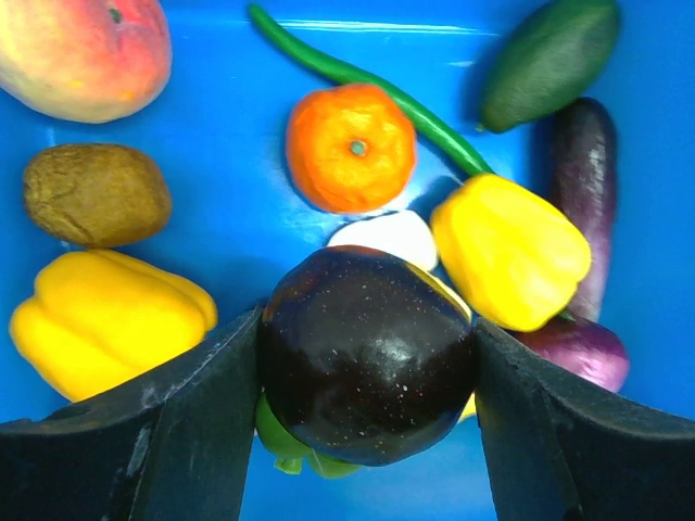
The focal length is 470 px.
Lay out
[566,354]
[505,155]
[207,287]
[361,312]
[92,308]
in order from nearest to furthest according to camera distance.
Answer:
[361,312] → [92,308] → [566,354] → [207,287] → [505,155]

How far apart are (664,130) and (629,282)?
94 millimetres

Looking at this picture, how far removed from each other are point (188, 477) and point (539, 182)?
284 mm

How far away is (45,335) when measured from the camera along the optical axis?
0.217 m

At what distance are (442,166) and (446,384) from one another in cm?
20.7

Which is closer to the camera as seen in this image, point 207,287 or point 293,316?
point 293,316

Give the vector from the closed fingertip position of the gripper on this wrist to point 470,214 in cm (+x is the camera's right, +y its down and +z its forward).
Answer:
(6.2, -4.6, 11.0)

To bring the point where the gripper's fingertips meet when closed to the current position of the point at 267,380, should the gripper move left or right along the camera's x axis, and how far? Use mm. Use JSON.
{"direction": "left", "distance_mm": 27}

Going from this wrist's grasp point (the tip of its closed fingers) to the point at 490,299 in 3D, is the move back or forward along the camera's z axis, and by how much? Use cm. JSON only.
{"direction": "forward", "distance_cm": 11.0}

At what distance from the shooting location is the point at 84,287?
0.720 feet

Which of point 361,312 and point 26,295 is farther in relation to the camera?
point 26,295

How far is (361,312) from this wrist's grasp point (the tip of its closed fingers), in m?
0.036

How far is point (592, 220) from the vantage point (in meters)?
0.281

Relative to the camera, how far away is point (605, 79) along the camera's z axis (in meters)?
0.286

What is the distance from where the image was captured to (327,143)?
23.6 cm

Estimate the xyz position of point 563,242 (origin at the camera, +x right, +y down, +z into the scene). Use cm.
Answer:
(11.9, -1.0, 25.1)

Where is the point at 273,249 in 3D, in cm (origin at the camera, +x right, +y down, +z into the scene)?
(-4.4, -0.7, 28.6)

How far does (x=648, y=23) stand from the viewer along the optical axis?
25.3 cm

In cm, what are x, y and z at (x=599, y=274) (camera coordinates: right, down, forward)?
(16.2, 0.9, 29.1)

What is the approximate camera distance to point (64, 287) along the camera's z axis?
8.61 inches

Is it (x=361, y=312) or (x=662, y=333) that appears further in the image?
(x=662, y=333)

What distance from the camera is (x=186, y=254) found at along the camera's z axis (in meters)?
0.278

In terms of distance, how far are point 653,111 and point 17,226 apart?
34.5 cm

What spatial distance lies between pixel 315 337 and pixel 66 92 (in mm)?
169

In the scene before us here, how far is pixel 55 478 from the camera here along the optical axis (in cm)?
5.5

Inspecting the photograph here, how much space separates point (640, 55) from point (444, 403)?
0.844 ft

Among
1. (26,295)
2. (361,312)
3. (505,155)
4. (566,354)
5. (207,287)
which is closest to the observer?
(361,312)
